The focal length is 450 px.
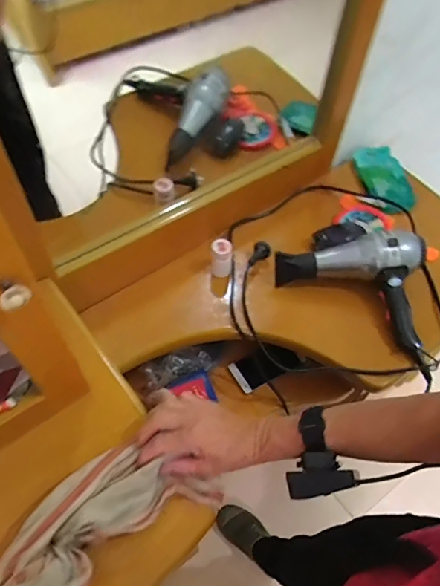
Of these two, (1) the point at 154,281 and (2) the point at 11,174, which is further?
(1) the point at 154,281

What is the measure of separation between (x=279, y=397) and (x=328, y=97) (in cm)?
56.9

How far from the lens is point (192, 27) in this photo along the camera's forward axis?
6.363 ft

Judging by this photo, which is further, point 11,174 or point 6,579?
point 11,174

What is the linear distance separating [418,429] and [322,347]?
1.381ft

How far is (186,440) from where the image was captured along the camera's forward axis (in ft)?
1.520

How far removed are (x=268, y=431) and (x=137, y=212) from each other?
0.593 meters

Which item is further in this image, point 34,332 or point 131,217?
point 131,217

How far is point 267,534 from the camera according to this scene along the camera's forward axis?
115.3 cm

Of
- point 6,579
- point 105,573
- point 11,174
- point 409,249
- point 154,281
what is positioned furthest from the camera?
point 154,281

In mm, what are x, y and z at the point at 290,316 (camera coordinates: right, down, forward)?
(131, 48, 831)

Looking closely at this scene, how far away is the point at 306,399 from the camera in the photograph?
0.804 meters

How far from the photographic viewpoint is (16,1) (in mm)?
1995

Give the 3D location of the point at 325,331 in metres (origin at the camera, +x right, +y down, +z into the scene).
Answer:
(0.194, 0.076, 0.814)

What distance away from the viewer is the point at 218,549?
113.8 cm

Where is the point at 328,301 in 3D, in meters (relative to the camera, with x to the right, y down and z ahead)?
(0.192, 0.021, 0.789)

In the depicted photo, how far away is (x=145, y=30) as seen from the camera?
1971mm

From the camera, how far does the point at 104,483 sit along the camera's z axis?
46.8 centimetres

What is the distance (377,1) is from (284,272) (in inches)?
16.09

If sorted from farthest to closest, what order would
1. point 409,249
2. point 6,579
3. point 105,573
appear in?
point 409,249
point 105,573
point 6,579

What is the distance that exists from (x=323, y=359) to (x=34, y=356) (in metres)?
0.476

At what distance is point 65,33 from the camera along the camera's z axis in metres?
2.048

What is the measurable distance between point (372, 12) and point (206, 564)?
4.082 ft
